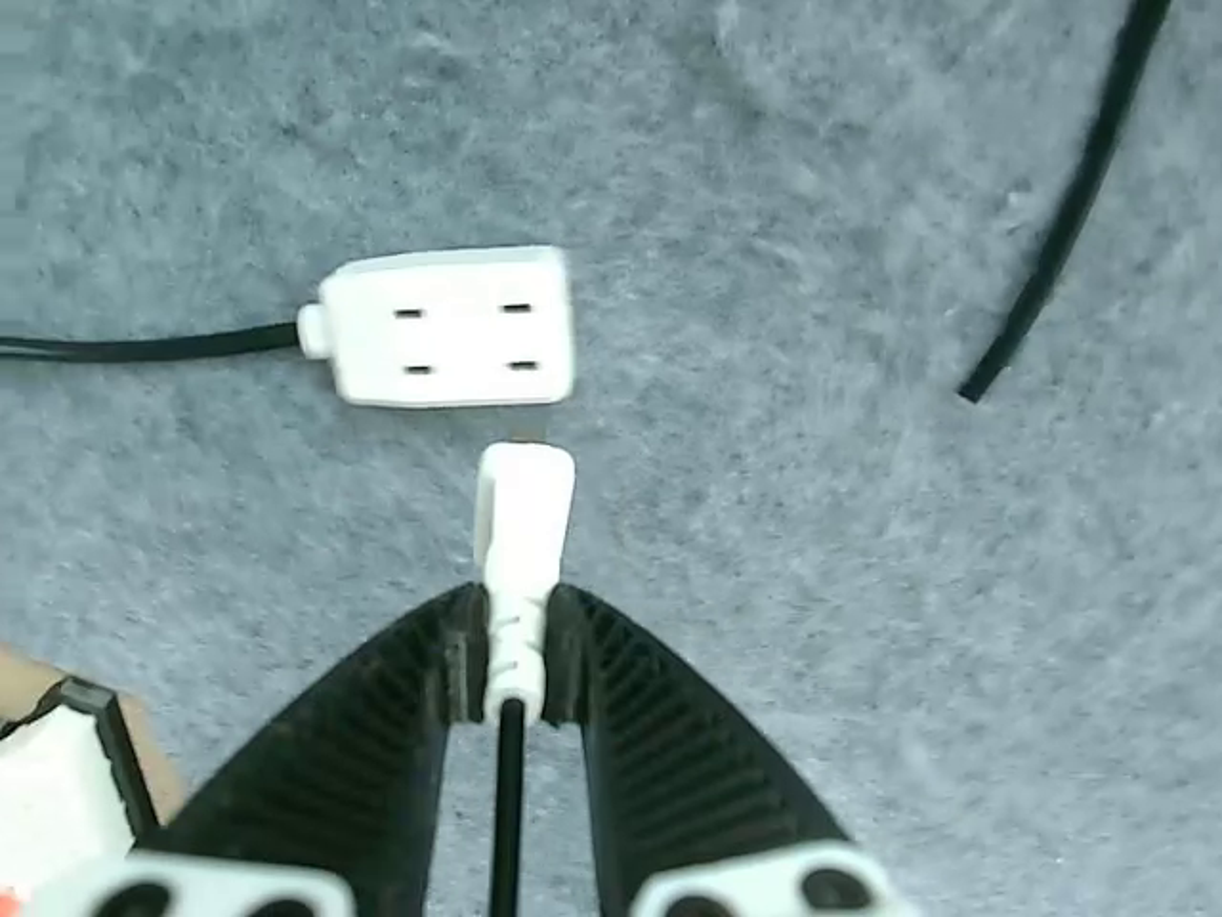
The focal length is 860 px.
I need the width of the outlet socket. I'd say 3.5cm.
How long is the outlet socket in reality? Somewhere around 6.3cm.
At what distance from the camera does the outlet socket appear? Estimated at 19.1cm.
